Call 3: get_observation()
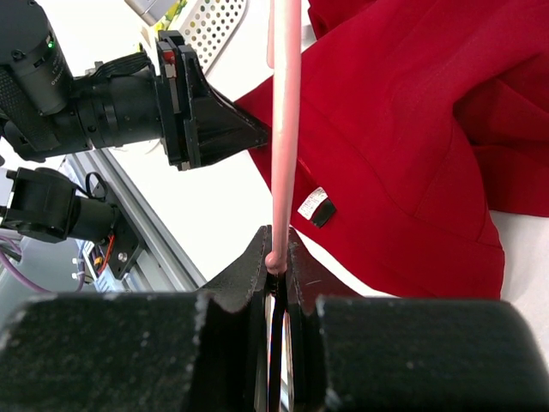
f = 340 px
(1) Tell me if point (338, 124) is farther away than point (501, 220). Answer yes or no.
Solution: yes
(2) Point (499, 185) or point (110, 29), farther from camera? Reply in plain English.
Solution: My answer is point (110, 29).
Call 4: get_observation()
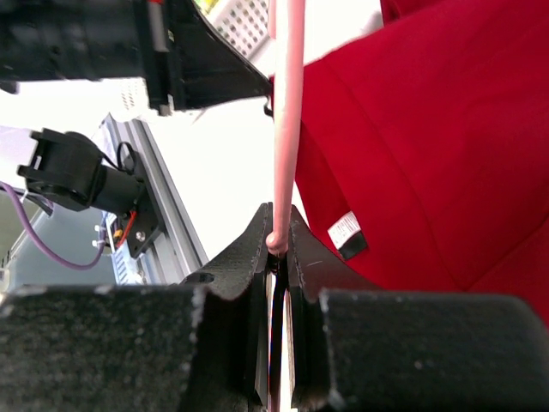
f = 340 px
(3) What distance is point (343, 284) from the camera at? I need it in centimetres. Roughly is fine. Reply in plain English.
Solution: Roughly 8 centimeters.
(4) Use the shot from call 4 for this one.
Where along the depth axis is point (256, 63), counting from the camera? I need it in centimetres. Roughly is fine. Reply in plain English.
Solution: Roughly 46 centimeters from the viewpoint.
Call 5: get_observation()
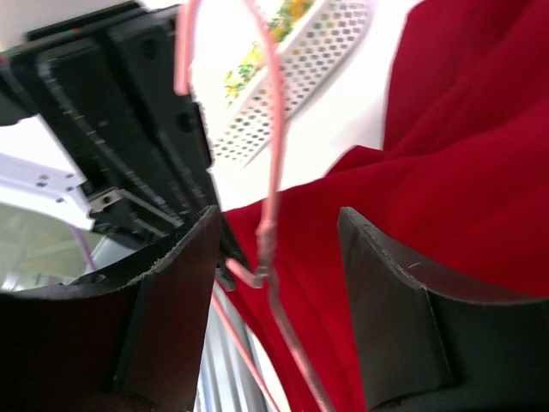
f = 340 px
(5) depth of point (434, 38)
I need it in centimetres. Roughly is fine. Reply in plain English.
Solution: The camera is 29 centimeters from point (434, 38).
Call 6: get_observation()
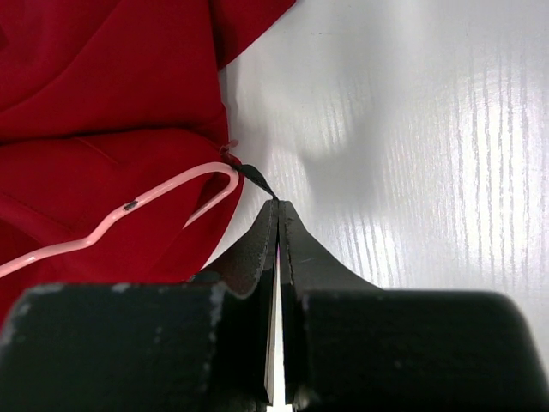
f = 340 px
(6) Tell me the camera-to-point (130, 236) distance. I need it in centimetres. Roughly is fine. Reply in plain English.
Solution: That's 20 centimeters.
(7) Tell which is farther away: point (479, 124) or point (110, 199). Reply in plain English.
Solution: The more distant is point (110, 199).
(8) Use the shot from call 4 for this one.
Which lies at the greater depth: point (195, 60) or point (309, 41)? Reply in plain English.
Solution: Point (309, 41), it's more distant.
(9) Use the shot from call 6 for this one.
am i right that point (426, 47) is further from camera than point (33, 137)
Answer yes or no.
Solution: no
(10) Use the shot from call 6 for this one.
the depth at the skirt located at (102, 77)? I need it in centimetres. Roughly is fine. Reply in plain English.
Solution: Maybe 17 centimeters.
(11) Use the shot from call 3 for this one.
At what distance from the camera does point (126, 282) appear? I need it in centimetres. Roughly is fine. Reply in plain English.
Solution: Roughly 49 centimeters.
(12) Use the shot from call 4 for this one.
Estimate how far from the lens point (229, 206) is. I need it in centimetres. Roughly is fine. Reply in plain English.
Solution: 40 centimeters or so.
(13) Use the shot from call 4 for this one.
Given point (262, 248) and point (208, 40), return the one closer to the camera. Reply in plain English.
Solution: Point (262, 248) is closer.
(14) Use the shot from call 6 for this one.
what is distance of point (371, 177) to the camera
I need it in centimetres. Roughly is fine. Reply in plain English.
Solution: Looks like 17 centimeters.
